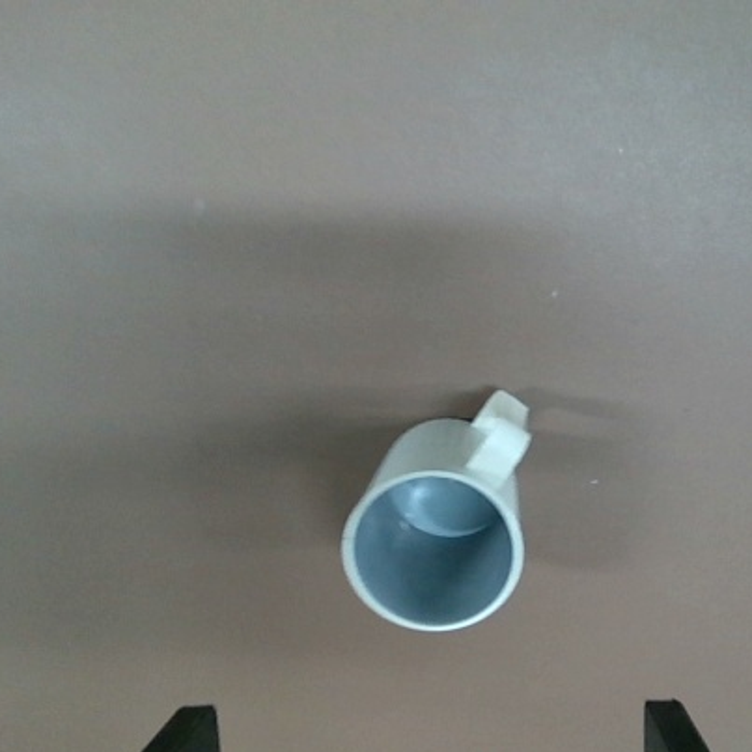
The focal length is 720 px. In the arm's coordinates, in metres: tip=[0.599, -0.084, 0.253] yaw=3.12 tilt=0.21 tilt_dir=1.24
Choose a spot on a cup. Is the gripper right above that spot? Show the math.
Cup: at (435, 543)
Going straight down, the gripper lands at: (482, 448)
Error right in the image: about -0.033 m
Error up in the image: about -0.083 m
Image right, in the arm's axes = (cos(yaw), sin(yaw)) = (cos(3.12), sin(3.12)) = (-1.000, 0.022)
Image up, in the arm's axes = (-sin(yaw), cos(yaw)) = (-0.022, -1.000)
Move = error right * image right + error up * image up = -0.033 * (-1.000, 0.022) + (-0.083) * (-0.022, -1.000) = (0.035, 0.082) m
Target = tip + move = (0.599, -0.084) + (0.035, 0.082) = (0.634, -0.002) m
Distance to move = sqrt(0.035^2 + 0.082^2) = 0.089 m
Lined up (within 0.02 m)? 0.089 >= 0.02, so no
